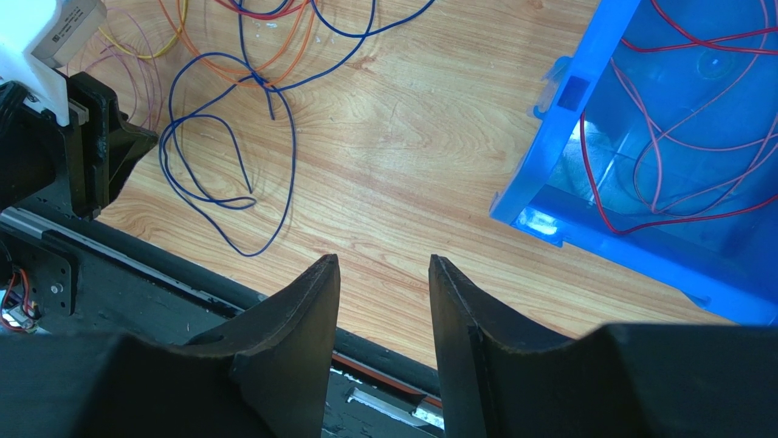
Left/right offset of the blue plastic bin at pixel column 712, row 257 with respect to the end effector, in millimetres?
That's 185 mm right.
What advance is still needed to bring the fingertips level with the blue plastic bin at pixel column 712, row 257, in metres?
About 0.040 m, forward only.
